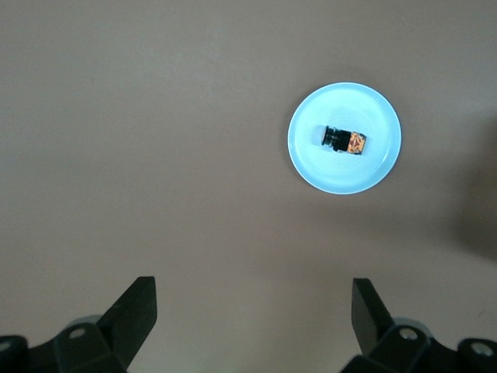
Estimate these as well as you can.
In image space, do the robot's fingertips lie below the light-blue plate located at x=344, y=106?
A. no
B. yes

B.

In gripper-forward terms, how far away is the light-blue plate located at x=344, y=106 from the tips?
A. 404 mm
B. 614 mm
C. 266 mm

A.

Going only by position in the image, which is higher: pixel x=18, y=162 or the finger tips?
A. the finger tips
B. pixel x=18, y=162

B.

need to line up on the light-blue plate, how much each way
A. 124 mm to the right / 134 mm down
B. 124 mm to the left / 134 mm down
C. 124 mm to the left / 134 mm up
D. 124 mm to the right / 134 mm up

D.

